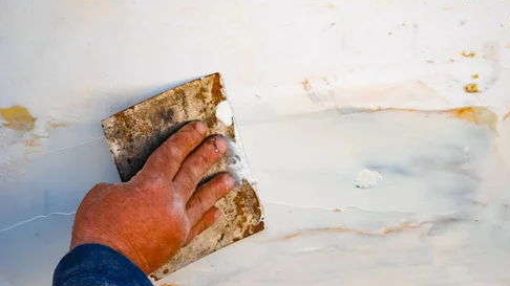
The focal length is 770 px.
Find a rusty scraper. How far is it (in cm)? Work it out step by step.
Pixel: (157, 128)
Opposite edges: (155, 96), (231, 243)
Apparent size = sqrt((231 - 155)**2 + (243 - 96)**2) = 165 px
True size ~ 17.0 cm
Depth = focal length * true size / apparent size = 770 * 17.0 / 165 = 79.3 cm
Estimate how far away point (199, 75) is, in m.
0.796
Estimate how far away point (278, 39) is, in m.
0.784
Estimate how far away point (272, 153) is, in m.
0.831
